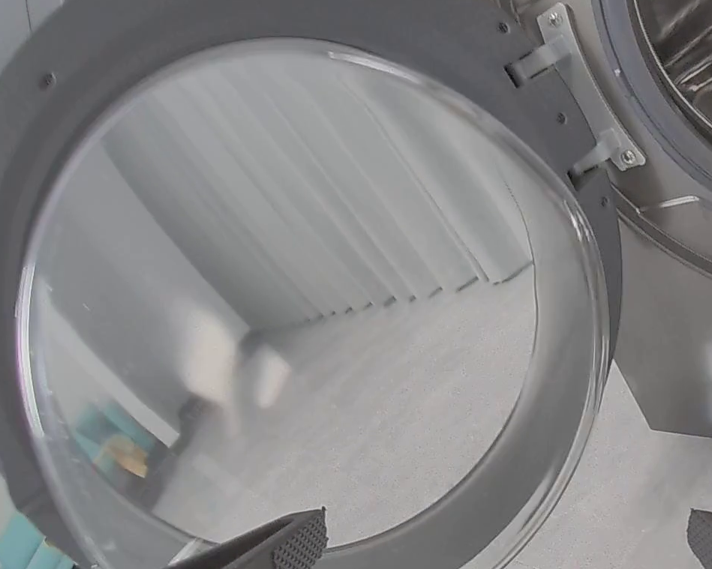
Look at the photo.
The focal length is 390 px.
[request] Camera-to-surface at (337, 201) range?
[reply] 148.8 centimeters
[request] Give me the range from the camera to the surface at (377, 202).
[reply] 136.6 centimeters
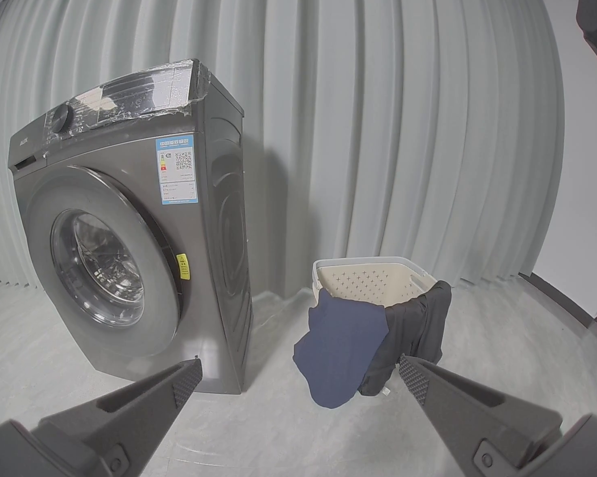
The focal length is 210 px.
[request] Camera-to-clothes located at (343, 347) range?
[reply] 47.2 centimeters
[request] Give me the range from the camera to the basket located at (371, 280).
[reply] 76.0 centimeters
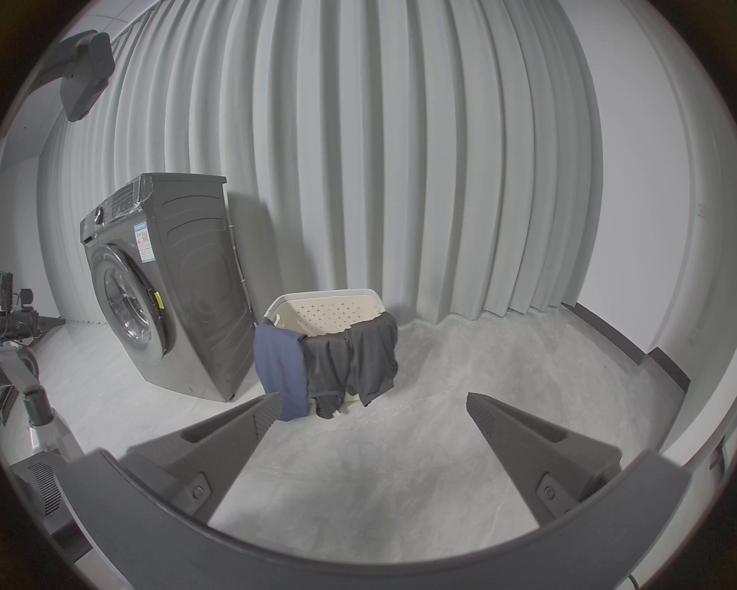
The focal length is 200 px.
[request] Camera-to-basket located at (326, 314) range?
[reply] 78.6 centimeters
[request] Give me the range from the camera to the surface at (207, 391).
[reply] 59.3 centimeters
